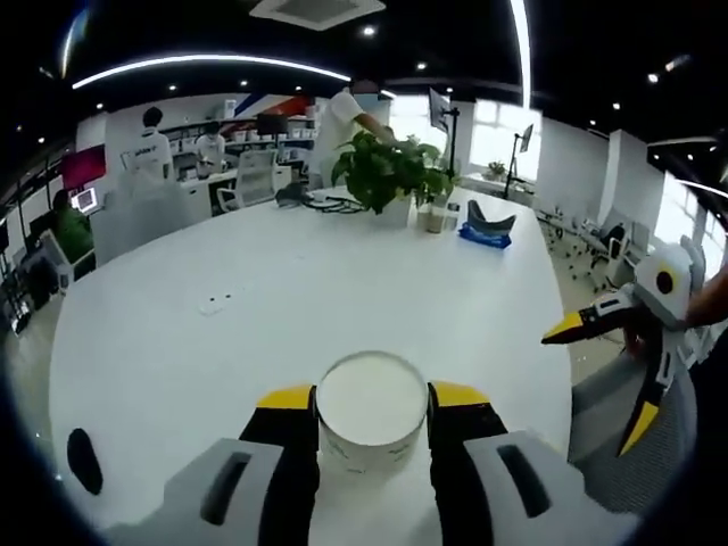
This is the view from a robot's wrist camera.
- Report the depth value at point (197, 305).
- roughly 0.370m
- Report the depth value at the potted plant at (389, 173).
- roughly 0.633m
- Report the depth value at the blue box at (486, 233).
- roughly 0.698m
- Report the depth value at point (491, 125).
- roughly 4.209m
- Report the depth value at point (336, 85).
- roughly 4.791m
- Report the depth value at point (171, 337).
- roughly 0.289m
